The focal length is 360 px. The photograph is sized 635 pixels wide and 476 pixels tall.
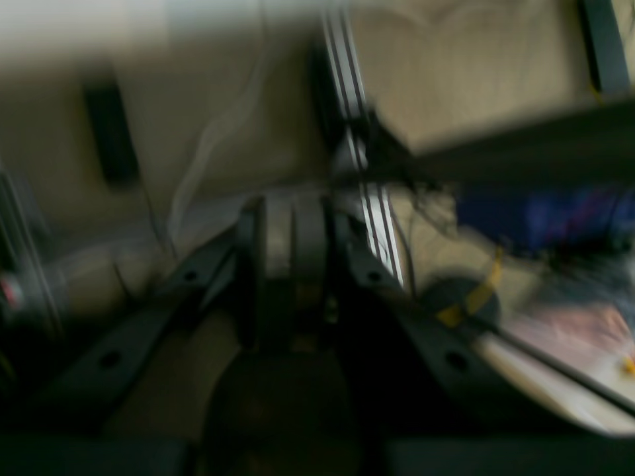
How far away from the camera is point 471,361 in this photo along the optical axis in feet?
0.214

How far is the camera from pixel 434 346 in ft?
0.217

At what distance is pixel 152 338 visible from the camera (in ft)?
0.203

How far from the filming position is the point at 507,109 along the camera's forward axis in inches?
21.40

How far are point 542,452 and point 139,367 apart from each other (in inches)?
2.21

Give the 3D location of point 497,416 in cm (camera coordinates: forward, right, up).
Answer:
(5.4, 2.6, -2.6)

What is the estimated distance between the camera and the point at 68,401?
49 millimetres

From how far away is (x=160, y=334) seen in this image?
0.063 m

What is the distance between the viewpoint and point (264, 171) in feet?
1.350

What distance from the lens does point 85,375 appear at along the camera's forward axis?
0.054 m

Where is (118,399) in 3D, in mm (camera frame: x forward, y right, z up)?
(50, -29, -24)

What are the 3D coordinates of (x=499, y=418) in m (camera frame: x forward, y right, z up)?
(0.054, 0.026, -0.026)

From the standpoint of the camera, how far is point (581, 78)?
54.5 cm
